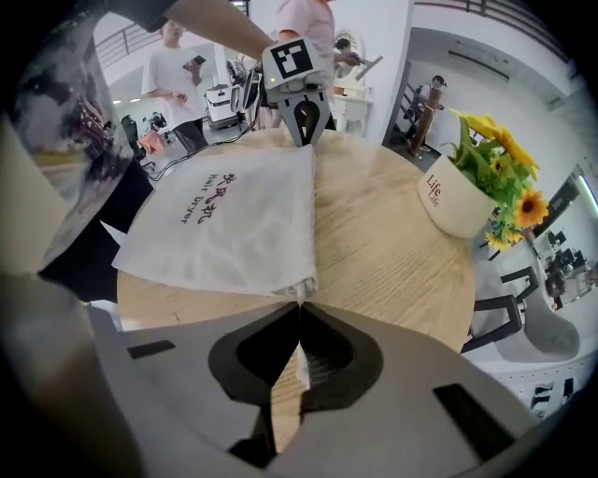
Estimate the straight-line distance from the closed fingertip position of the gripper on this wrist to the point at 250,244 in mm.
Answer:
65

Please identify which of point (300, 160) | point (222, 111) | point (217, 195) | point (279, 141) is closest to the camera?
point (217, 195)

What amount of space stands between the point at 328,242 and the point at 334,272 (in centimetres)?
3.3

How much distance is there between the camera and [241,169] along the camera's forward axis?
0.722 feet

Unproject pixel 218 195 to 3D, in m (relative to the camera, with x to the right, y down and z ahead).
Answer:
(-0.119, -0.055, 0.182)

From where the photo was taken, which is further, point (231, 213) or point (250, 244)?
point (231, 213)

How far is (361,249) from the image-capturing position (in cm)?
13.9

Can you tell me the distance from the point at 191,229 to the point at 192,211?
3.6 cm

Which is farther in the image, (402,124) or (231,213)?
(402,124)

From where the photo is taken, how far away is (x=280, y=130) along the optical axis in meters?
0.367

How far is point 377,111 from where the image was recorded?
3.682 feet

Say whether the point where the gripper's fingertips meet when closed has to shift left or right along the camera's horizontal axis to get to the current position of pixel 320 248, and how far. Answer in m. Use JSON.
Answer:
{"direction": "right", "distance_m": 0.025}

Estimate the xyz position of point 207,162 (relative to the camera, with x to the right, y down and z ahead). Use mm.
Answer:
(-193, -147, 244)

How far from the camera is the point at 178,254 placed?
4.96 inches

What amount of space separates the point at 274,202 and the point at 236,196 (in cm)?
5.6

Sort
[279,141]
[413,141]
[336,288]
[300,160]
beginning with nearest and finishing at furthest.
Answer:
[336,288] < [300,160] < [279,141] < [413,141]

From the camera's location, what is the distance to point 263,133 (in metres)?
0.355

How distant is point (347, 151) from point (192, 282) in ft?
1.132

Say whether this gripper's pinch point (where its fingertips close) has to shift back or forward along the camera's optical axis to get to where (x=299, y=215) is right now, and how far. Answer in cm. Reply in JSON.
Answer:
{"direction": "forward", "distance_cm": 4.4}

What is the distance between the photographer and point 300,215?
151mm

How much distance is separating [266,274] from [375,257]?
106 mm

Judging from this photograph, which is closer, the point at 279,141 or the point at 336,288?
the point at 336,288

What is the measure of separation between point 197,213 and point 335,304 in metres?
0.195

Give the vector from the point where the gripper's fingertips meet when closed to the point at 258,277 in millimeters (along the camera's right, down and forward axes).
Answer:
(-28, -17, 4)

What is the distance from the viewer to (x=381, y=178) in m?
0.219

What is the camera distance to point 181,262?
4.72 inches

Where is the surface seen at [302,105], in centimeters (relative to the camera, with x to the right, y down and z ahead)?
(0.1, -24.4, 21.6)
